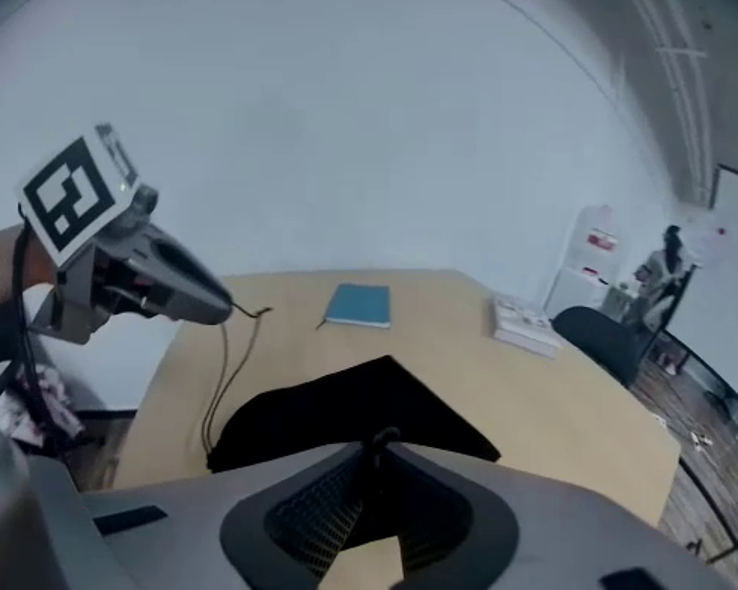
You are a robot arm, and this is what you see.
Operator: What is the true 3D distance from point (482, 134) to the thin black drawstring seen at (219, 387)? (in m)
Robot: 1.114
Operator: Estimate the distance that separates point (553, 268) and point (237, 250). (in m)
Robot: 1.702
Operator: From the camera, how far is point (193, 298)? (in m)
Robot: 0.154
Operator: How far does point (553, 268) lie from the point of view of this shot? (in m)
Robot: 1.237
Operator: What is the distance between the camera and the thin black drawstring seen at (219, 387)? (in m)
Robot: 0.284
